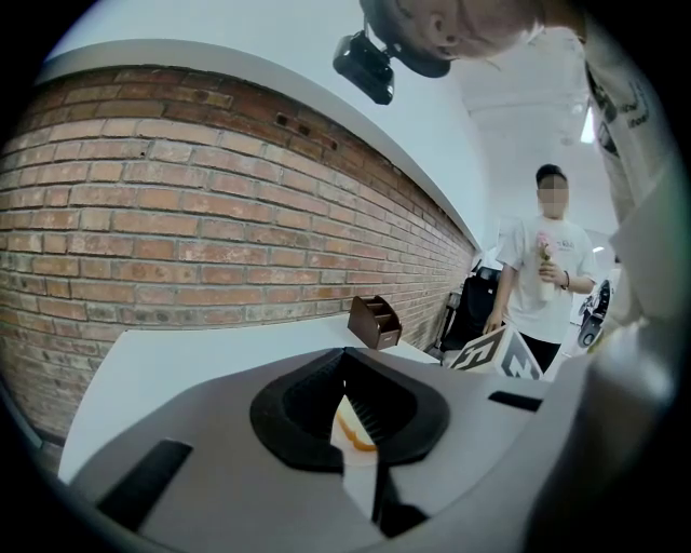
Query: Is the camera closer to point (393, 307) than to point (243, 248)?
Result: no
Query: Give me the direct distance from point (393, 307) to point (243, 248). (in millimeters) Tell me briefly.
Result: 812 mm or so.
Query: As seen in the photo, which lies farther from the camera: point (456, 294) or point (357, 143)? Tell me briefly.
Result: Farther: point (456, 294)
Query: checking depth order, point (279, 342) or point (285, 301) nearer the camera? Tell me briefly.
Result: Point (279, 342), I think.
